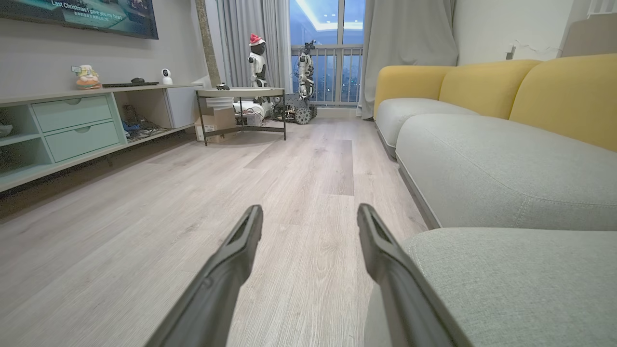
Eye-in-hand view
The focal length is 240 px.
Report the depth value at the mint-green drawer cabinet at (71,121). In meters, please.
Approximately 1.22 m

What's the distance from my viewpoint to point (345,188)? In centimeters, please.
Approximately 127 cm

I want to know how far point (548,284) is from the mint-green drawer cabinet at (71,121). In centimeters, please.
Approximately 182 cm

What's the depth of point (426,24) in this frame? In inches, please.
Approximately 109 in

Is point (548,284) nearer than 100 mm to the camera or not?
No

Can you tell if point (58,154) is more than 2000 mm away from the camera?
No

